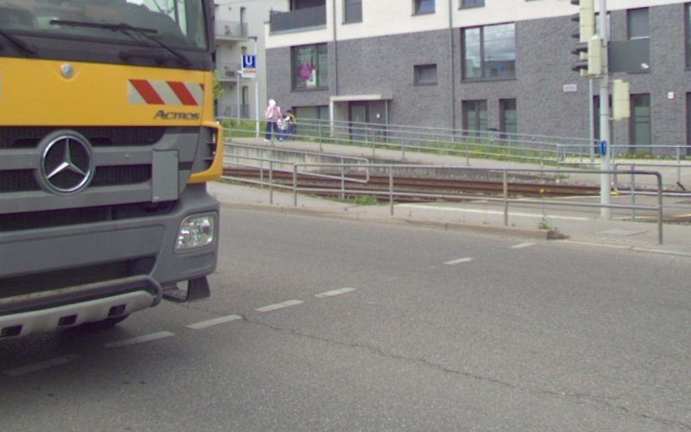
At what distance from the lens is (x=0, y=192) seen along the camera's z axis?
4163 millimetres

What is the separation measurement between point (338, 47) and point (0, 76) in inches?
1514

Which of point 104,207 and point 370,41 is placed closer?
point 104,207

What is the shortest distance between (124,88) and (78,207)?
77cm

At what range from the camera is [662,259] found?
892 centimetres

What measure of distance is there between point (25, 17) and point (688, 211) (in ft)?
40.4

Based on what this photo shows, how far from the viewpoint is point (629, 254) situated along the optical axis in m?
9.20

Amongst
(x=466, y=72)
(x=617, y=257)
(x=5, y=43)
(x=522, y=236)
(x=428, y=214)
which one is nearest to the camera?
(x=5, y=43)

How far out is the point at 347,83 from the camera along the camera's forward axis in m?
41.5

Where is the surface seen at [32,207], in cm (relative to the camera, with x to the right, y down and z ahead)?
(-177, -5, 445)

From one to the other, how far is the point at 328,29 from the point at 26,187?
38.9 meters

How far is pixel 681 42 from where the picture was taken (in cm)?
3027

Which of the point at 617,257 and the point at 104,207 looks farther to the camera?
the point at 617,257

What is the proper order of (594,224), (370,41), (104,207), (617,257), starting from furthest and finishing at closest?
1. (370,41)
2. (594,224)
3. (617,257)
4. (104,207)

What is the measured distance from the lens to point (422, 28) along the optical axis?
38.0 metres

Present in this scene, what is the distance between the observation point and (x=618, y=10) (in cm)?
3176

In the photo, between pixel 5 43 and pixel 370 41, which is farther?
pixel 370 41

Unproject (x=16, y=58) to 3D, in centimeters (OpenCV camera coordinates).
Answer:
(-179, -83, 417)

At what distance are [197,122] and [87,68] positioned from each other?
920 millimetres

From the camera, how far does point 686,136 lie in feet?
100

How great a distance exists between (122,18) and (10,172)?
3.91 feet

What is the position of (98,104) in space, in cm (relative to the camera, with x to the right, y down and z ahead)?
(-145, -63, 455)

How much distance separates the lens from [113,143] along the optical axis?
4671 mm
